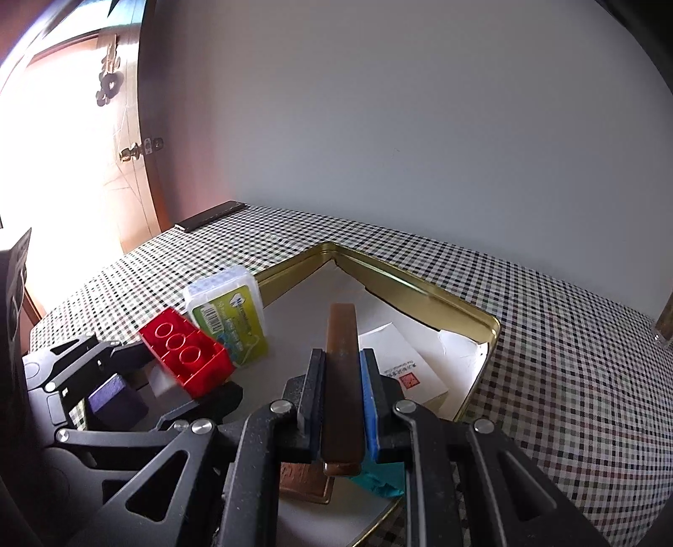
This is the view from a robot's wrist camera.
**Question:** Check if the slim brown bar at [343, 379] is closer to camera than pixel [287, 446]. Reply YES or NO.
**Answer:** NO

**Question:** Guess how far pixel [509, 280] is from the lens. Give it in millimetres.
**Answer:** 309 mm

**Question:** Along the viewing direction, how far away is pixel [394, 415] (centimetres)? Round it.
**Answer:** 8 cm

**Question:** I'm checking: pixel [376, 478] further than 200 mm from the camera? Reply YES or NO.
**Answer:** NO

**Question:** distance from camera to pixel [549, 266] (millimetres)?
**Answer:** 319 mm

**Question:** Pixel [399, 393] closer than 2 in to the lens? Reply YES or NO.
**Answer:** NO

